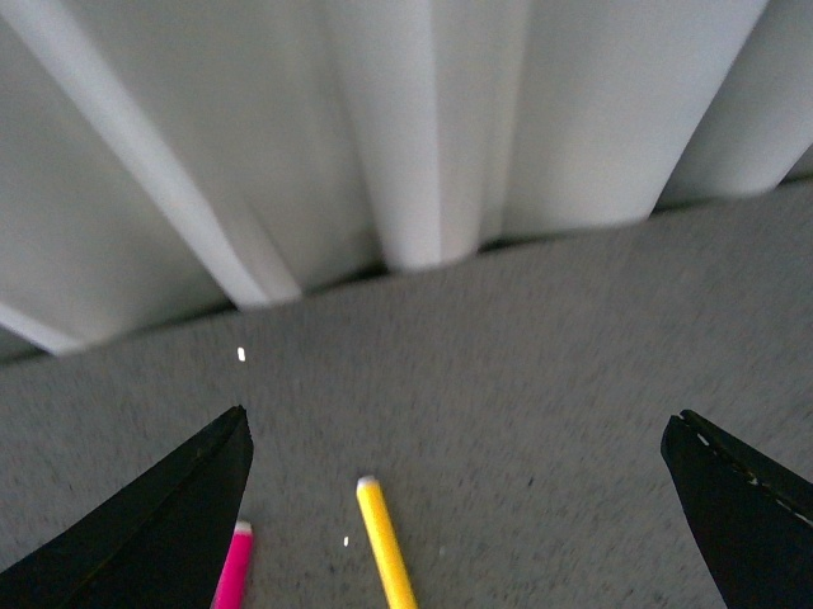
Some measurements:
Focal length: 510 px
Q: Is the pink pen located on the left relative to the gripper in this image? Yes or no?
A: yes
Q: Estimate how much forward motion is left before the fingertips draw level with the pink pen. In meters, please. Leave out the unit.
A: 0.101
